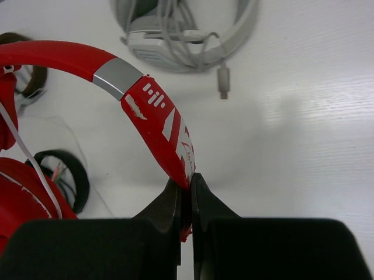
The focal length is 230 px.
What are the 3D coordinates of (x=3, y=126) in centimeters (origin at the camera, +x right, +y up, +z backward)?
(-11.4, 1.0, -13.8)

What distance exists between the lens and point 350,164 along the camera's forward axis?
31.0cm

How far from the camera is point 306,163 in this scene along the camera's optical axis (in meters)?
0.331

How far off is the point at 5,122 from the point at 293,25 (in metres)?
0.346

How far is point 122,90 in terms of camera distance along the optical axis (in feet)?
0.299

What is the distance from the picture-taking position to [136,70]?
0.332 feet

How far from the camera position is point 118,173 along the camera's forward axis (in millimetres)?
467

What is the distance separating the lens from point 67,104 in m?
0.499

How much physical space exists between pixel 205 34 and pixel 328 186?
0.269m

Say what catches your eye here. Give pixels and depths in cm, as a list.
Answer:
- headband (156, 120): 9.8 cm

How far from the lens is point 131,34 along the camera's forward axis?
318 mm

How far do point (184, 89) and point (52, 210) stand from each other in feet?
0.911

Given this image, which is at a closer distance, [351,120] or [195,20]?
[351,120]

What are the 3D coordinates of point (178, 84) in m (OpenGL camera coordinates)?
(-0.022, 0.100, -0.394)

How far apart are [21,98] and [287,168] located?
56.9 cm

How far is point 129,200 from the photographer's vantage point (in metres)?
0.464

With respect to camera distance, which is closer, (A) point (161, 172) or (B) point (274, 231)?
(B) point (274, 231)

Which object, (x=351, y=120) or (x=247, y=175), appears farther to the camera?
(x=247, y=175)
